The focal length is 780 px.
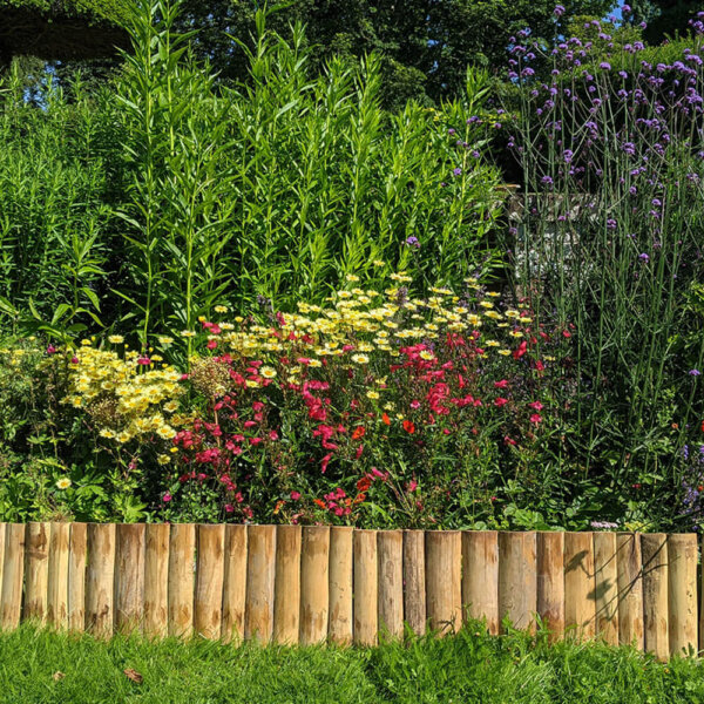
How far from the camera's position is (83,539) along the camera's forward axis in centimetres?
341

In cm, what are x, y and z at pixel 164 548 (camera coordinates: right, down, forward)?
(-80, 84, 334)

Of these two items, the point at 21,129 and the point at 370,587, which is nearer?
the point at 370,587

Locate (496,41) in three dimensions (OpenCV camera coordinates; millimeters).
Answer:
(4054, -8683, 21953)

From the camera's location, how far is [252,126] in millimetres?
5156

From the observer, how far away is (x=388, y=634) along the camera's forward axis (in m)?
3.21

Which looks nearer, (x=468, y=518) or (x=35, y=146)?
(x=468, y=518)

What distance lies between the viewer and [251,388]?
409cm

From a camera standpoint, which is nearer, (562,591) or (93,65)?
(562,591)

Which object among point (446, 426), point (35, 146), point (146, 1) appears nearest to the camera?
point (446, 426)

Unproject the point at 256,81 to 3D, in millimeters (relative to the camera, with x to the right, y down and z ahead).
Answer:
(-649, -1835, 5324)

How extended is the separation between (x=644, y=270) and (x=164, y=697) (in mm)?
3067

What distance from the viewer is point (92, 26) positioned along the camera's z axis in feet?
40.1

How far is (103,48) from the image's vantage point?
43.8 feet

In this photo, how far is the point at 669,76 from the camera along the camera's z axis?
8.53 m

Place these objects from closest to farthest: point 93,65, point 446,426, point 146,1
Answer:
point 446,426 < point 146,1 < point 93,65

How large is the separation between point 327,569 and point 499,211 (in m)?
3.62

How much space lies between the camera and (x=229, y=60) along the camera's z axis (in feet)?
63.8

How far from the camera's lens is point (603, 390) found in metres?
4.24

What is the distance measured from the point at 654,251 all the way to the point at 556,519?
156cm

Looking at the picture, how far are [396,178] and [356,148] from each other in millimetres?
366

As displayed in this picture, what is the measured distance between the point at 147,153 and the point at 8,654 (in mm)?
2929

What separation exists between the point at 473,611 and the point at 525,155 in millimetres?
2468
